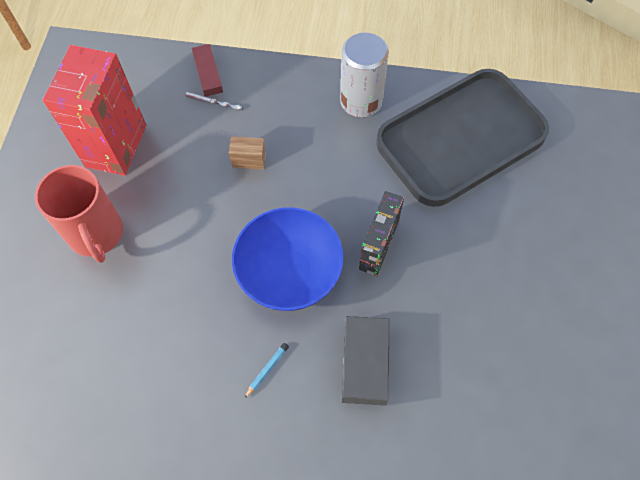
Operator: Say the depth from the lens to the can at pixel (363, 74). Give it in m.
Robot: 0.943 metres.
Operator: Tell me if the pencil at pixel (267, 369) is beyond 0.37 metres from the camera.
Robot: Yes.
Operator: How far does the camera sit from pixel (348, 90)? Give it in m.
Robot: Estimated at 0.989 metres.
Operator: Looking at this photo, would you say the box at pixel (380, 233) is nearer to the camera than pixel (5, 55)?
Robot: Yes.
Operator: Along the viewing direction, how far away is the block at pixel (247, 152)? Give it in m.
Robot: The camera is 0.969 metres from the block at pixel (247, 152).
